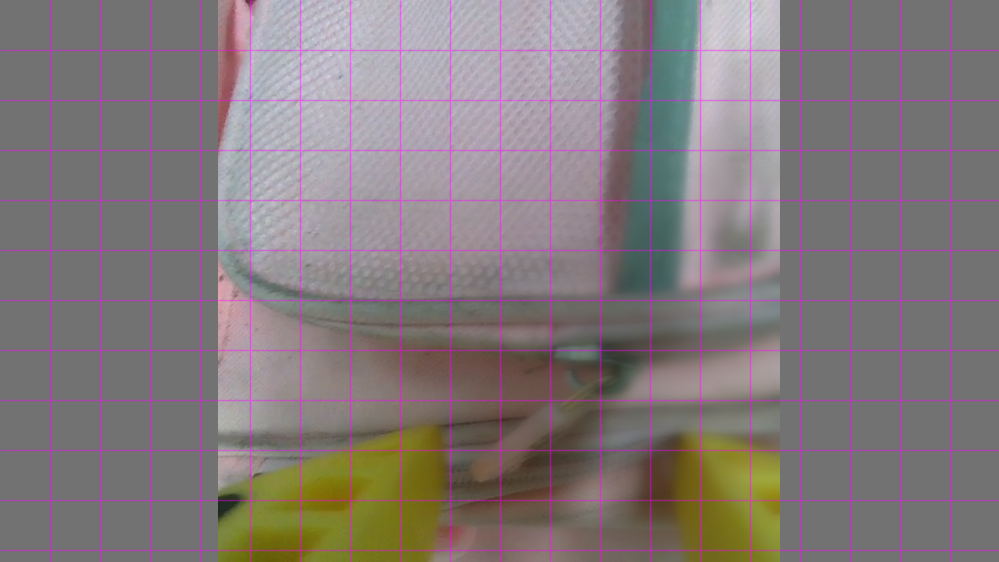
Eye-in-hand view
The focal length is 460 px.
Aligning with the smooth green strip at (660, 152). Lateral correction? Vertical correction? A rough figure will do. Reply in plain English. I'd say 2 centimeters right and 6 centimeters up.
